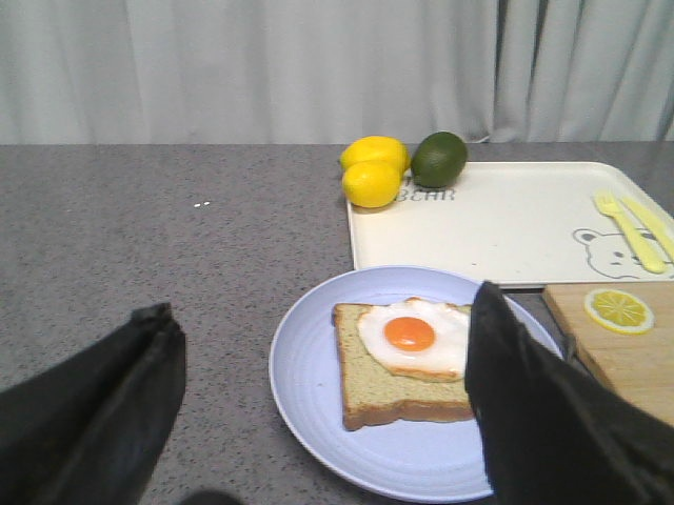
- Is the lime located at (440,155) more than 0.1 m wide, edge to edge?
- no
- Pick the farther one: the blue plate or the cutting board located at (633,365).
- the cutting board
- I want to know how far the lime located at (440,155) is from the camera. (in m)
- ~0.644 m
